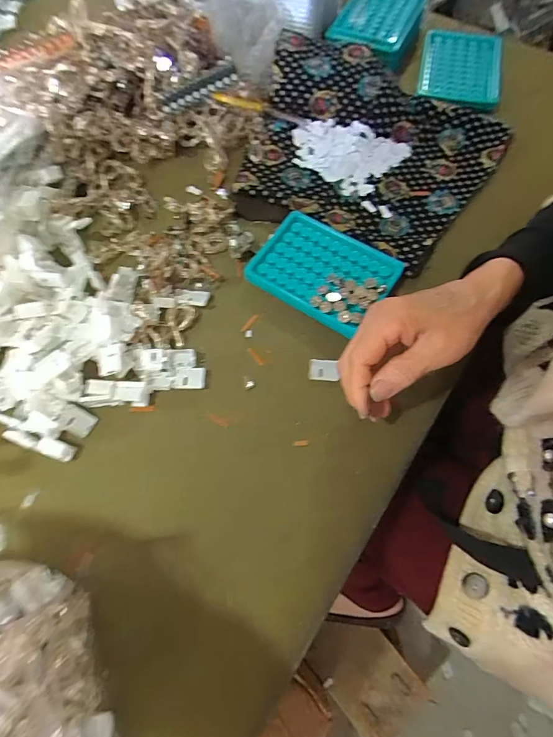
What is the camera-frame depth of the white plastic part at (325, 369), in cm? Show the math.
Edge pixels: (308, 370), (338, 370)
Physical size across the view: about 2.8 cm
Apparent size = 338 - 308 = 30 px
Focal length: about 400 px
Depth = focal length * physical size / apparent size = 400 * 2.8 / 30 = 37.3 cm
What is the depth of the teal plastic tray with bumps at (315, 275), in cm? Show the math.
Edge pixels: (268, 238), (379, 300)
Physical size across the view: about 12.9 cm
Apparent size = sqrt((379 - 268)^2 + (300 - 238)^2) = 127 px
Depth = focal length * physical size / apparent size = 400 * 12.9 / 127 = 40.6 cm
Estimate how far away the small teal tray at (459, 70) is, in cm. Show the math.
Edge pixels: (419, 71), (501, 71)
Physical size across the view: about 10.6 cm
Apparent size = 501 - 419 = 82 px
Depth = focal length * physical size / apparent size = 400 * 10.6 / 82 = 51.7 cm
